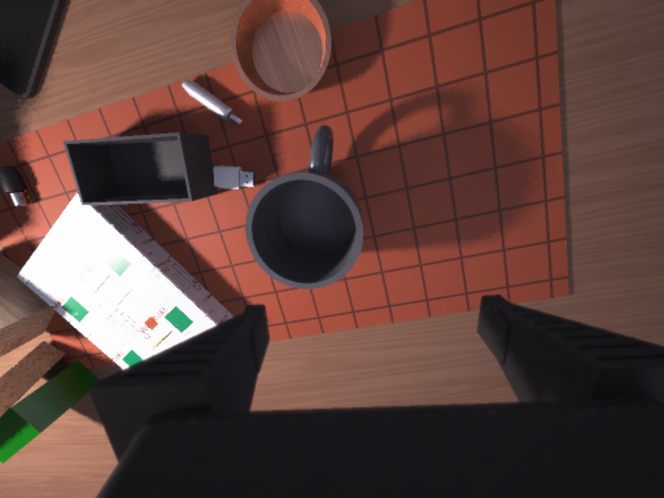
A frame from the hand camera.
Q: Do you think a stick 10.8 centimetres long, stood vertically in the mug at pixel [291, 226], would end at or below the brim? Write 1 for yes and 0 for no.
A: 0
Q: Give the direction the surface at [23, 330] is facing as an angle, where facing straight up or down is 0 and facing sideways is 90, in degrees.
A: 90
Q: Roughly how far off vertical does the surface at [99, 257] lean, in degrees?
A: 90
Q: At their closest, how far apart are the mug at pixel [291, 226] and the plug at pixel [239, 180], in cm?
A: 2.3
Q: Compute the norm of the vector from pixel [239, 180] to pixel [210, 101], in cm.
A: 6.2
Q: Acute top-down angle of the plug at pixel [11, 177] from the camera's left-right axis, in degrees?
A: 81
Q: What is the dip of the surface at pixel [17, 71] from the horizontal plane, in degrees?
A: 0
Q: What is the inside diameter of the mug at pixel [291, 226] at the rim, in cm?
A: 7.0
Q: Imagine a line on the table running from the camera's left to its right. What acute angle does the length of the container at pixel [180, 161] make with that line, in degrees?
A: 3
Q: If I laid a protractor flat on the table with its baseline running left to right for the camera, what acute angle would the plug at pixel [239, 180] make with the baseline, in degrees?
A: 4
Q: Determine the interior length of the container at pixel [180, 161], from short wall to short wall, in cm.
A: 8.9
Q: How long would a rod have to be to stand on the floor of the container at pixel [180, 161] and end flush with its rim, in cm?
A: 3.8
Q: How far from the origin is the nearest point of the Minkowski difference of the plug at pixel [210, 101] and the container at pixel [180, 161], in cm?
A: 1.9
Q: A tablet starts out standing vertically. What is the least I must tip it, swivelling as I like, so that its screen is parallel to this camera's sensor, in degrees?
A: 71
